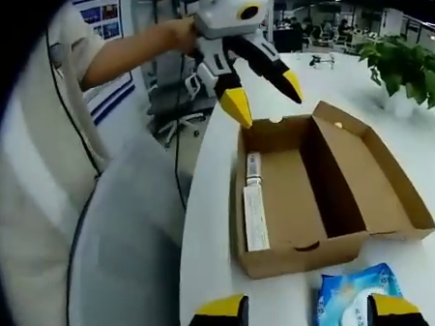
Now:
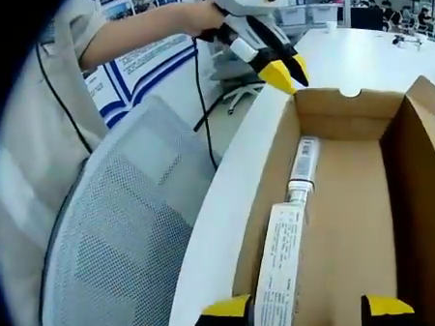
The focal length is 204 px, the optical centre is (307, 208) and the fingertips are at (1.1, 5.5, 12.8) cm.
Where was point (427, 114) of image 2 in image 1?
[327, 125]
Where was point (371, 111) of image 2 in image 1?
[291, 130]
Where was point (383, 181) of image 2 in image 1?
[304, 172]
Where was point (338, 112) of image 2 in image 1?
[269, 133]
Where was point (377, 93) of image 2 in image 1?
[294, 117]
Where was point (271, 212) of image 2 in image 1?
[243, 190]
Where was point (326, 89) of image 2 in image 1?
[260, 119]
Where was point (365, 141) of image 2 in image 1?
[289, 150]
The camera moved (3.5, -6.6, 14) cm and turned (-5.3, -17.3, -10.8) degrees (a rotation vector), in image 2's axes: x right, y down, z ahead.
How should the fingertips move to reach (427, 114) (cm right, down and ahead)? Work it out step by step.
Same point in image 1: (327, 125)
Lens distortion: too large to triangulate
Depth ≈ 21.1 cm
Right of the camera ≈ 15.7 cm
Down from the camera ≈ -12.2 cm
From the fingertips = (right, down, depth) − fingertips = (15.7, -12.2, 21.1) − (1.1, 5.5, 12.8) = (14.6, -17.7, 8.3) cm
Between the fingers? no
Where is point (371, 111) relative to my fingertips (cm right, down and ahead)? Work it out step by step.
Same point in image 1: (291, 130)
Lens distortion: too large to triangulate
Depth ≈ 24.7 cm
Right of the camera ≈ 8.8 cm
Down from the camera ≈ -13.2 cm
From the fingertips = (right, down, depth) − fingertips = (8.8, -13.2, 24.7) − (1.1, 5.5, 12.8) = (7.7, -18.7, 11.9) cm
Between the fingers? no
